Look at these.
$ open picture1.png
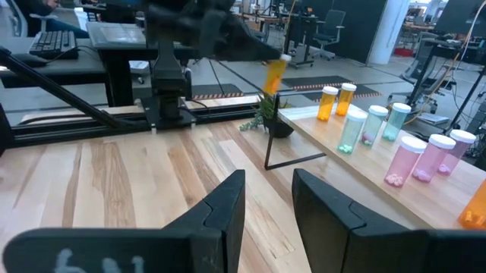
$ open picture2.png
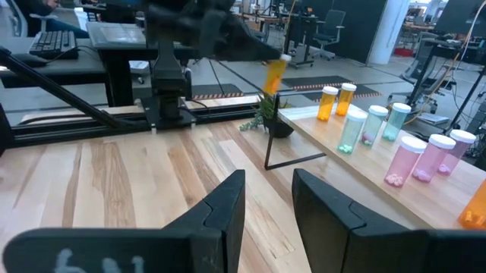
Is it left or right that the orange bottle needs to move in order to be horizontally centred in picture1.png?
left

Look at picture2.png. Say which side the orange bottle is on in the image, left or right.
right

